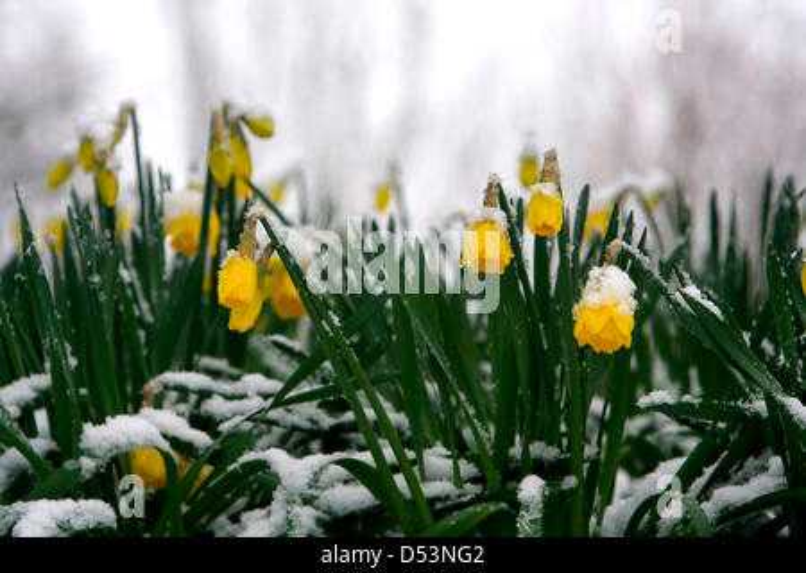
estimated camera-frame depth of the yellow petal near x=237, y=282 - 91.8 centimeters
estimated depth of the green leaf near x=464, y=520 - 91.0 centimeters
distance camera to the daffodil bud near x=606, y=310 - 86.7 centimeters
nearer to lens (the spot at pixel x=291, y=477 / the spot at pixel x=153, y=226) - the spot at pixel x=291, y=477
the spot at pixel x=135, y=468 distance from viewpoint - 103.0 centimeters
